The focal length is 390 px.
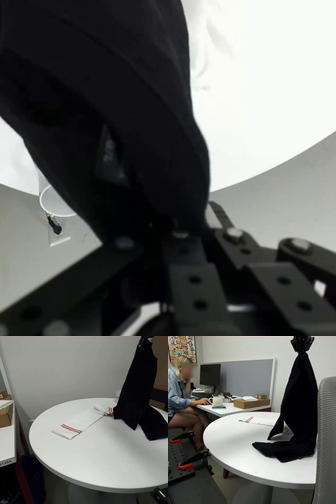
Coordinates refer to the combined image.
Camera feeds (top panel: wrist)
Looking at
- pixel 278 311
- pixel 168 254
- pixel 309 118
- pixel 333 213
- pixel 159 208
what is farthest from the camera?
pixel 333 213

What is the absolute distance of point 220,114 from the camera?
2.219ft

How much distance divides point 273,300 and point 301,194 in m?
0.962

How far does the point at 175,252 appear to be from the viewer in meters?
0.121

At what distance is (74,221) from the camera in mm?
1184

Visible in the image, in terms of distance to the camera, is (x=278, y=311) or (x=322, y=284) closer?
(x=278, y=311)

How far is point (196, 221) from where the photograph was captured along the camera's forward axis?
0.138m

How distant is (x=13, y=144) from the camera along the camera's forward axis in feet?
1.981

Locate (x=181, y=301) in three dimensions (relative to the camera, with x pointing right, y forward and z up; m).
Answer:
(0.003, 0.092, -0.031)

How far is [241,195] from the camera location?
1063 mm

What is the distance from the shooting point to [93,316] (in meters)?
0.101

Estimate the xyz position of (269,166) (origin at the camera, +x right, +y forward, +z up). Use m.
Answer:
(0.197, 0.802, 0.003)

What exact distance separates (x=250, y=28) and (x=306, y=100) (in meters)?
0.193

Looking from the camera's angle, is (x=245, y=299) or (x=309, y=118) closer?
(x=245, y=299)

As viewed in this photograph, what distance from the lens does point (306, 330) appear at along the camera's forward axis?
84 millimetres

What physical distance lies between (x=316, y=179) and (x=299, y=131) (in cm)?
31.7

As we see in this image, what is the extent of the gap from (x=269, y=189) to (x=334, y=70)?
0.430m

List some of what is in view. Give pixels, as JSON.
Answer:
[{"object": "shirt", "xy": [100, 62]}]
